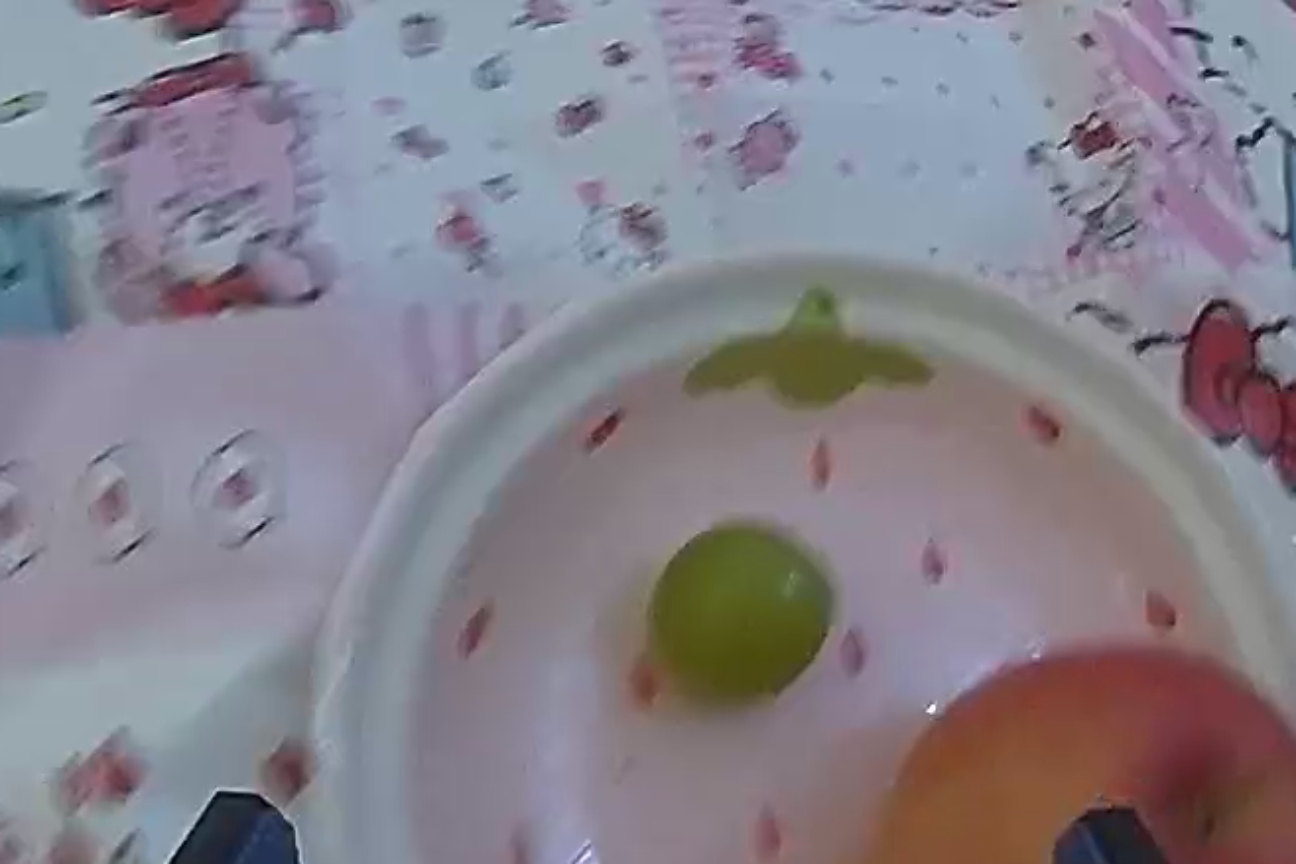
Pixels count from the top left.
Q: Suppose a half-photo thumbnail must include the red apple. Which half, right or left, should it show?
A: Right.
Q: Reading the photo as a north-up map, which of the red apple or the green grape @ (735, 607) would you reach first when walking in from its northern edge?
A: The green grape.
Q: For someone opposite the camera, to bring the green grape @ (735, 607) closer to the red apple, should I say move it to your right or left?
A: Left.
